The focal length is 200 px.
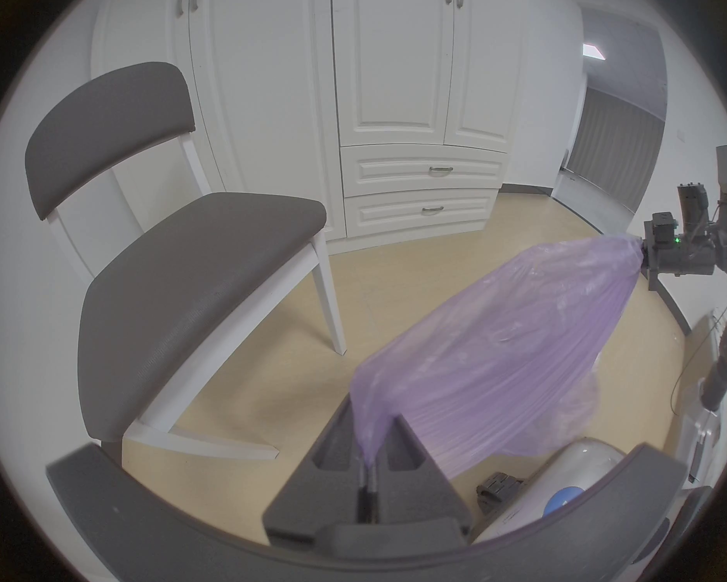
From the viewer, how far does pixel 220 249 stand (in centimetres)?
20.1

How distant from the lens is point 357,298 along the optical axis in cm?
72.3

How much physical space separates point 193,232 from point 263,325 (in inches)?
18.63

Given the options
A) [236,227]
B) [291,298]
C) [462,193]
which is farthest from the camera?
[462,193]

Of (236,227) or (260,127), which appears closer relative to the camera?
(236,227)

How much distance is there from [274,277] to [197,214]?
0.225 meters

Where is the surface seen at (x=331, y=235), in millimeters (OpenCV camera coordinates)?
(-134, -230, 815)

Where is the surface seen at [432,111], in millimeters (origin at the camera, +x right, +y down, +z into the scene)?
(242, -626, 531)

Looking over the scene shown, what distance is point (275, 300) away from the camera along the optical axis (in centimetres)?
25.5

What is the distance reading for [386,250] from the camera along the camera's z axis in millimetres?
914

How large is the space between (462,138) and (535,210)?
1.287 metres

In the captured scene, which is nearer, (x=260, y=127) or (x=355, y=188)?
(x=260, y=127)

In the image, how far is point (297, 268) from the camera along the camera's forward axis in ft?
0.918

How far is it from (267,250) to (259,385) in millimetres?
483

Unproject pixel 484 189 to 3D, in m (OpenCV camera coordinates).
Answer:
(0.589, -0.491, 0.818)

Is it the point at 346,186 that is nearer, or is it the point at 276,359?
the point at 276,359

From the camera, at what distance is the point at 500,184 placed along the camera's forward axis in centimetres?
81.3

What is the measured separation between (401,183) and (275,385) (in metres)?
0.815

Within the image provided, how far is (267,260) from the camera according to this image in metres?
0.197

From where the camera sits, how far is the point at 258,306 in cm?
23.1

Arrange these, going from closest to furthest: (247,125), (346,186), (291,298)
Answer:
(247,125) → (346,186) → (291,298)

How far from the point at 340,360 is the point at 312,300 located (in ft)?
0.854

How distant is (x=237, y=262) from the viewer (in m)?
0.183
